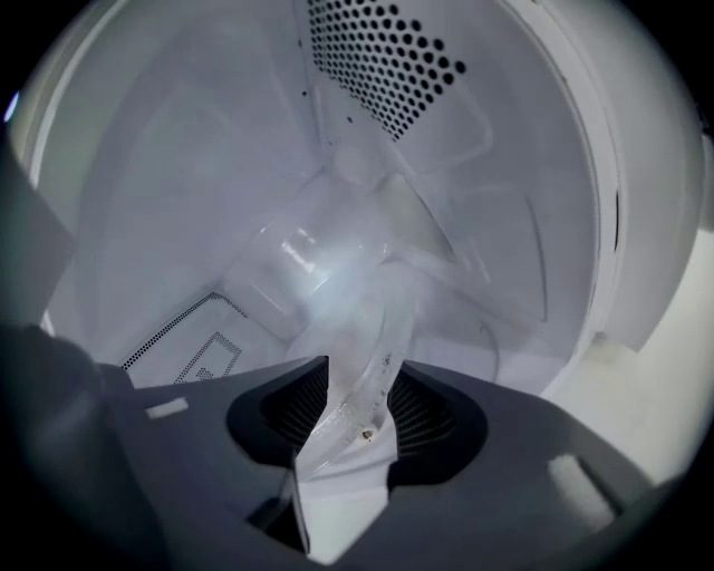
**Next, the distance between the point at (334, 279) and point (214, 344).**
approximately 9.2 inches

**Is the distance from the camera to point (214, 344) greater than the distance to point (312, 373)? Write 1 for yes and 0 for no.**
1

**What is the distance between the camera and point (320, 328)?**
approximately 10.7 inches

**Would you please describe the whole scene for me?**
The camera looks into a white, rounded chamber that appears to be the drum of a clothes dryer, with perforated areas on its back wall. Dark gripper fingers reach in from the bottom, and a pale, translucent strip of material is visible between them. The picture has a wide, fisheye look with dark corners.

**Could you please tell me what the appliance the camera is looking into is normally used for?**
Drying laundry

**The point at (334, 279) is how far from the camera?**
approximately 12.5 inches

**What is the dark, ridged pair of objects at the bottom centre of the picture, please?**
They are the black fingers of the gripper.

